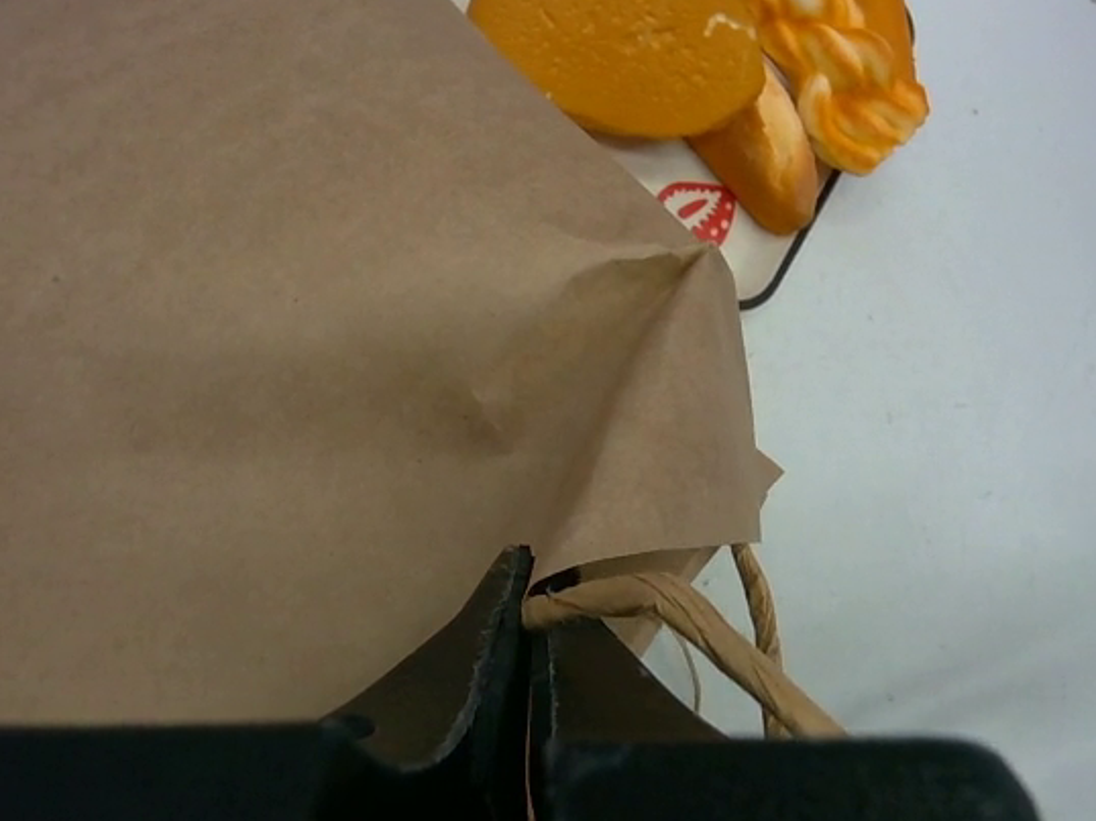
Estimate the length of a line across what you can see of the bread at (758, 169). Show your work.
Physical span: about 5.0 cm
Opposite edges: (734, 190), (804, 131)
Span in pixels = sqrt((804 - 734)^2 + (190 - 131)^2) = 92 px
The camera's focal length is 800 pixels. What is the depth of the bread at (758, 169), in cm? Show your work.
Depth = focal length * physical span / span in pixels = 800 * 5.0 / 92 = 43.5 cm
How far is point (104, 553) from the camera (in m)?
0.232
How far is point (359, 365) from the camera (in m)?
0.230
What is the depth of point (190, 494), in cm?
23.5
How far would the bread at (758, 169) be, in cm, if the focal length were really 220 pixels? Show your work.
Depth = focal length * physical span / span in pixels = 220 * 5.0 / 92 = 12.0 cm
